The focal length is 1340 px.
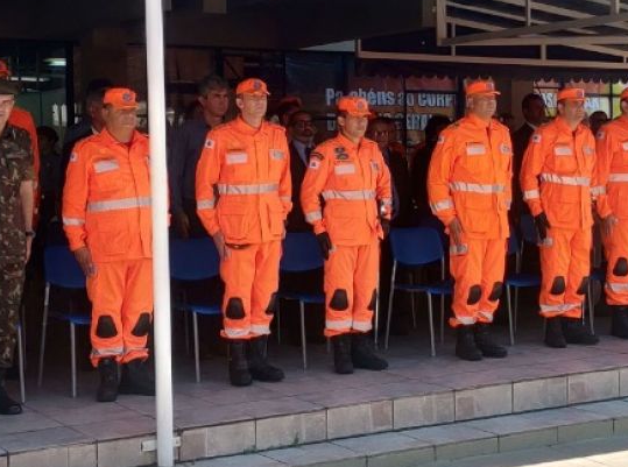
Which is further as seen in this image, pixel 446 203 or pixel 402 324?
pixel 402 324

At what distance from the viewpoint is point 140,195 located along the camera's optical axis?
7.76 metres

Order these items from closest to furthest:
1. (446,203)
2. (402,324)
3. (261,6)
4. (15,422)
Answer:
(15,422) → (446,203) → (402,324) → (261,6)

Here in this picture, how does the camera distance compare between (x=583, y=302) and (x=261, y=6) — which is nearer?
(x=583, y=302)

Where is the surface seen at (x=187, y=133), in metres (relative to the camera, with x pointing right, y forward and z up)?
(-0.90, 9.74, 0.72)

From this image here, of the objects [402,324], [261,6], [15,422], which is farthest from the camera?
[261,6]

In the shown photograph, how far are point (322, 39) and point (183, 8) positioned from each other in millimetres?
2169

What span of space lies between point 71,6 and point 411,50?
11.8 feet

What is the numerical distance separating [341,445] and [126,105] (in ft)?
7.47

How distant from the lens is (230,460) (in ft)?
23.9

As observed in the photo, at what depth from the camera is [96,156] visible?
7816 mm

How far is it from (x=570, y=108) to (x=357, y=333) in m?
2.23

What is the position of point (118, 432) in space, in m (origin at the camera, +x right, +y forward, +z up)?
(-1.03, 7.26, -1.05)

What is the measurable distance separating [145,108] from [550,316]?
22.6 feet

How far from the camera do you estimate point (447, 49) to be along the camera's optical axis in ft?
47.3

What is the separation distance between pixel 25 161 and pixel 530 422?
3338 mm

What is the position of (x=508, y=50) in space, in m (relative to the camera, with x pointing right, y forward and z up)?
(2.19, 14.95, 2.06)

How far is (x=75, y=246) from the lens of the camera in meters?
7.81

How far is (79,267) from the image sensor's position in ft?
27.5

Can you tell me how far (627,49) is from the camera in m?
14.5

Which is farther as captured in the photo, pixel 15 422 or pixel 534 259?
pixel 534 259

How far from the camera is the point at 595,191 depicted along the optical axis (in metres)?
9.83

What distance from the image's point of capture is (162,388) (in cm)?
712
